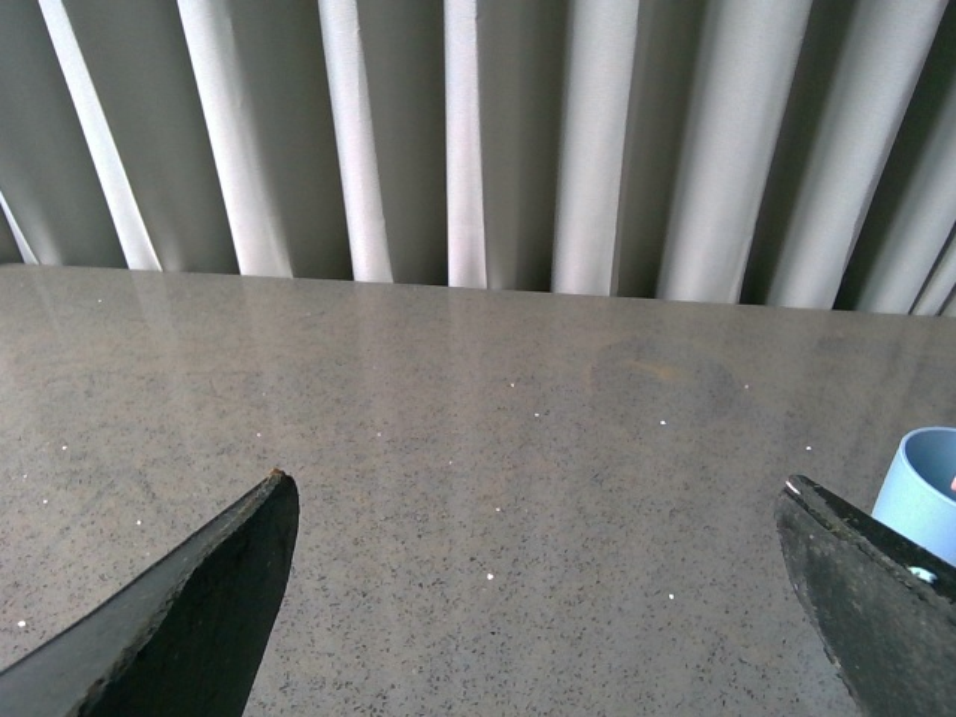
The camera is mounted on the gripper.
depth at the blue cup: 31 cm
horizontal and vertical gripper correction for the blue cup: right 22 cm, then down 15 cm
